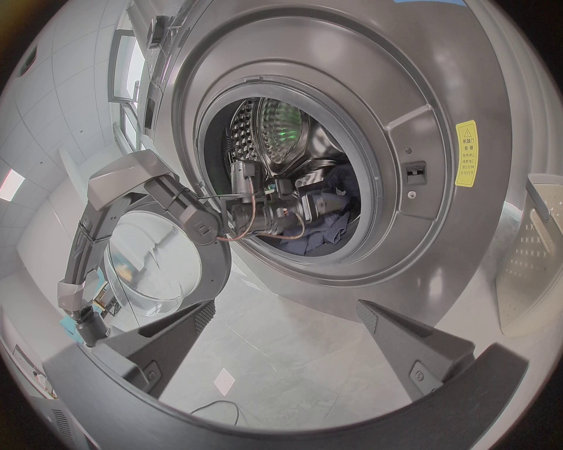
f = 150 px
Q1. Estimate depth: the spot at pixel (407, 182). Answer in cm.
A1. 11.3 centimetres

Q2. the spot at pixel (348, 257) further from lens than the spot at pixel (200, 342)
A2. no

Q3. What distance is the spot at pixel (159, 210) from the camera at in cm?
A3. 29.7 centimetres

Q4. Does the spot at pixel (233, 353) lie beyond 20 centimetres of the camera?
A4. yes

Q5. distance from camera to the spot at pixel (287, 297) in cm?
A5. 57.3 centimetres

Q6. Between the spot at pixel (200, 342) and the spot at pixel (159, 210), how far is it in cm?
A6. 69.3 centimetres

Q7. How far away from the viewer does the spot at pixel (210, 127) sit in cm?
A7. 18.9 centimetres

